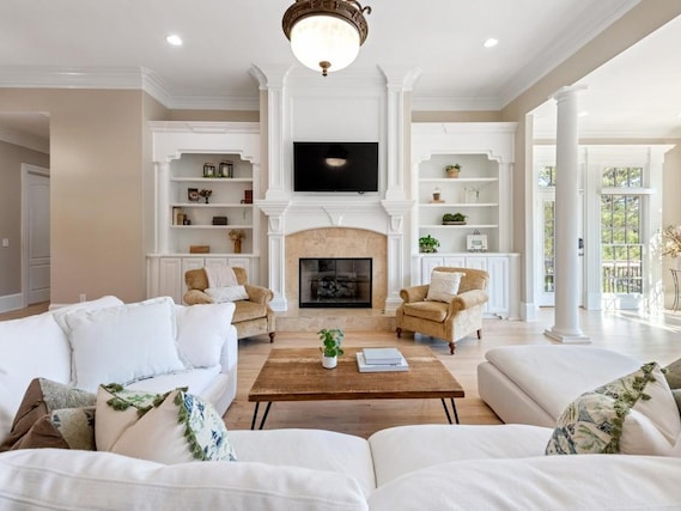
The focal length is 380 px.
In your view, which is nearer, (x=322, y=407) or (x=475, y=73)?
(x=322, y=407)

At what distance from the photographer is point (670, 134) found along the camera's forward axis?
6.17 metres

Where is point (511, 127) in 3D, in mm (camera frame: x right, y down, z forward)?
(2427, -1815, 5336)

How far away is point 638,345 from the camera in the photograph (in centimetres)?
408

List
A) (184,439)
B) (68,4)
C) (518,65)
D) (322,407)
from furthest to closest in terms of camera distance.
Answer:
(518,65) > (68,4) > (322,407) > (184,439)

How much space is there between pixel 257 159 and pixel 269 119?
59 cm

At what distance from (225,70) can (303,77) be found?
0.99 m

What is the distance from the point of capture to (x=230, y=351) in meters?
2.50

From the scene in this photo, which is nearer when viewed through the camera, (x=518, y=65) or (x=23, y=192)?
(x=518, y=65)

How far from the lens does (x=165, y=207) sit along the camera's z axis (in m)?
5.33

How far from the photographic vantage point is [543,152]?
6.24 meters

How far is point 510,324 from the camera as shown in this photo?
4976 mm

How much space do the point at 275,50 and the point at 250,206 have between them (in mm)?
2050

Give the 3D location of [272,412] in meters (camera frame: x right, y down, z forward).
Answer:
(-0.45, 1.04, 2.53)

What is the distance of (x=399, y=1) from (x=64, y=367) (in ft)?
12.4

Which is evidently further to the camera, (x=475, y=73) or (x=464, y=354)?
(x=475, y=73)

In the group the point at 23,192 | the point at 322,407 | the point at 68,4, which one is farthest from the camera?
the point at 23,192

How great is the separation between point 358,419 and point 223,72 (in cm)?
456

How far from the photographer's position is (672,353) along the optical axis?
375 cm

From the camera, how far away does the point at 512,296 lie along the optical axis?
5.29m

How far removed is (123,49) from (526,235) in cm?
548

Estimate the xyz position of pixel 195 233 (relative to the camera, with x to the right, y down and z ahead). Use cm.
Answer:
(-218, -33, 576)

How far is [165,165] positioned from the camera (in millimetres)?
5286
